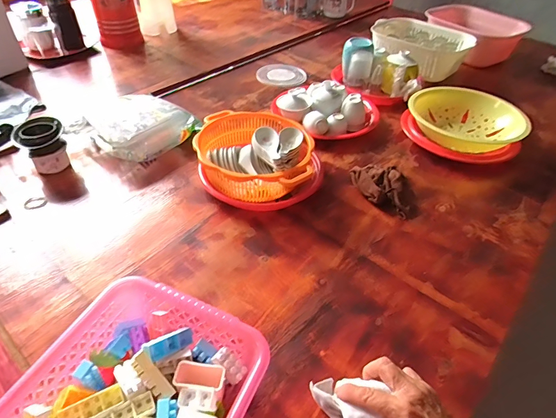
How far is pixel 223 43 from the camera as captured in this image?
3.915ft

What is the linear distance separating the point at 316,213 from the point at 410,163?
0.262 m

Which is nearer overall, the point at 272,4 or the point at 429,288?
the point at 429,288

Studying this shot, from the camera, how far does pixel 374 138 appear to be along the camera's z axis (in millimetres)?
866

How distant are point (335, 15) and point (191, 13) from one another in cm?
56.0

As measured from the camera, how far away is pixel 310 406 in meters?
0.433

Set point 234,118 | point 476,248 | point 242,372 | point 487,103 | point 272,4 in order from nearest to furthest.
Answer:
point 242,372, point 476,248, point 234,118, point 487,103, point 272,4

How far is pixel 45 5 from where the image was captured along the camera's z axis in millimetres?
1048

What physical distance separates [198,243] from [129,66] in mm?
717

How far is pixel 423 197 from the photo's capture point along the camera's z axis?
723 mm

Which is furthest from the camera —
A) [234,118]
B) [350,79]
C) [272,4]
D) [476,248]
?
[272,4]

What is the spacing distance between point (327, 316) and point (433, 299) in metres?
0.166

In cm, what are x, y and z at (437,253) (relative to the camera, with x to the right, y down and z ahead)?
(26.7, 7.5, 61.6)

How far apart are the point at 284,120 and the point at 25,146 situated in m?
0.497

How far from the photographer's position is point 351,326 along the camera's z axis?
51.1 cm

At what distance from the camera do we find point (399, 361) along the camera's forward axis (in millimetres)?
477

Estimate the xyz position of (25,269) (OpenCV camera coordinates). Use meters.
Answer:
(-0.381, 0.091, 0.555)

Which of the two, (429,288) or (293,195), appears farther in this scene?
(293,195)

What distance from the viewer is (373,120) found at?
34.85 inches

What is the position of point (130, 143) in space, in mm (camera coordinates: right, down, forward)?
(-287, -128, 718)

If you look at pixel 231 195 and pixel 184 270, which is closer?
pixel 184 270

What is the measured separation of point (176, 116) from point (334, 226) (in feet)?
1.342

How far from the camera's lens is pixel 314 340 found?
49.3 centimetres
